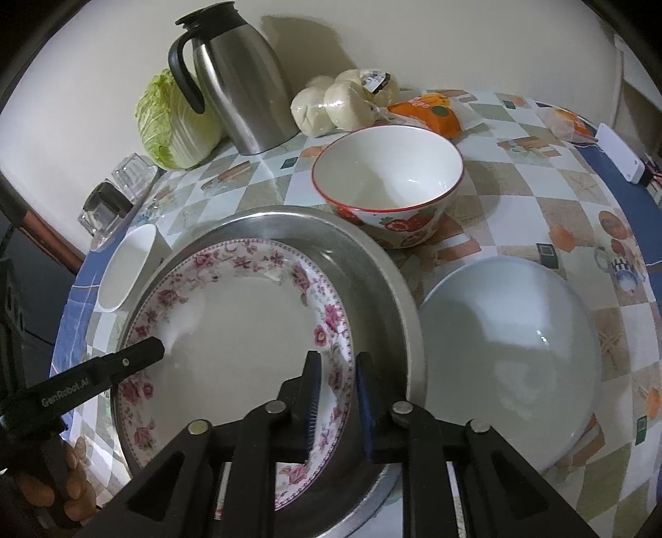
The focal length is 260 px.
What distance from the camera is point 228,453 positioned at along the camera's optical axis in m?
0.06

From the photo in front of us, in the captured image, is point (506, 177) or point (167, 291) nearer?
point (167, 291)

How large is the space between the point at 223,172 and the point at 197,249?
0.24m

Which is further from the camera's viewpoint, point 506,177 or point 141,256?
point 141,256

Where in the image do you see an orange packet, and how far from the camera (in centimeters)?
(430, 112), 23.7 centimeters

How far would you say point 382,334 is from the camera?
0.12 metres

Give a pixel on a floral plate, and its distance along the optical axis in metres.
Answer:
[232,331], 0.168 metres

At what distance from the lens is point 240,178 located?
32.1cm

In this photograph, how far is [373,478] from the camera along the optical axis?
82 millimetres

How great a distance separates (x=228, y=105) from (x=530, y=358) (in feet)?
1.51

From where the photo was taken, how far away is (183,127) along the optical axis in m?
0.31

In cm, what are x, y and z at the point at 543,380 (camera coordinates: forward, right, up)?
(12.5, 14.5, -6.1)

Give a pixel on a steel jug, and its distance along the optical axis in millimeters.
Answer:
(236, 83), 249 millimeters

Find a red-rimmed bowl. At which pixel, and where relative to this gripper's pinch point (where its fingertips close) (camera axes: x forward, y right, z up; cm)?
(389, 174), offset (9.2, 5.1, 14.9)

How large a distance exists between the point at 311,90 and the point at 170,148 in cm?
26.9

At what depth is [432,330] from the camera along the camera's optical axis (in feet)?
0.41

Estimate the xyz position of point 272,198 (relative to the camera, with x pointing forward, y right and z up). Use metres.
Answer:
(0.273, -0.073, 0.107)

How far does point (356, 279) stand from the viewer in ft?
0.47

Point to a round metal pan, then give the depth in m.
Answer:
[372, 265], 0.133 m

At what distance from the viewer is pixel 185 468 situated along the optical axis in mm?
45

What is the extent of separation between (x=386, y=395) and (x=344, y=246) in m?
0.09

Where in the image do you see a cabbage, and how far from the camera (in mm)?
[170,120], 286 mm

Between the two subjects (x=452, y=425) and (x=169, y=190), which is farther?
(x=169, y=190)
